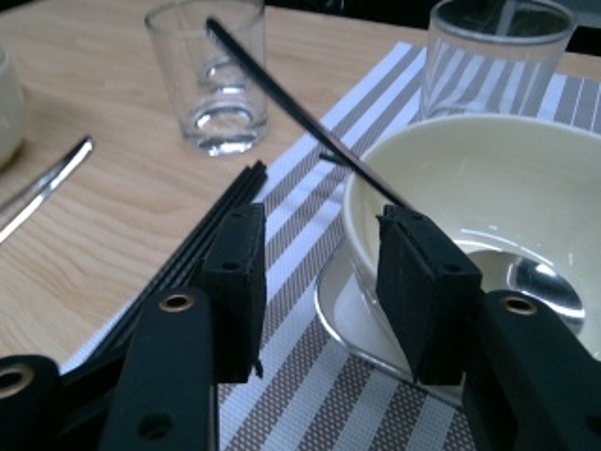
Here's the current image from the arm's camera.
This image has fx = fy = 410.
range to the thin black chopstick at (297, 106) (cm): 14.4
which nearer the spot at (72, 175) or the spoon at (539, 282): spoon at (539, 282)
depth of the white plate at (344, 312) (cm): 18.7
depth at the spot at (577, 273) (cm): 17.5
depth of the cream bowl at (571, 198) (cm): 17.7
the spot at (446, 177) depth (cm): 19.3
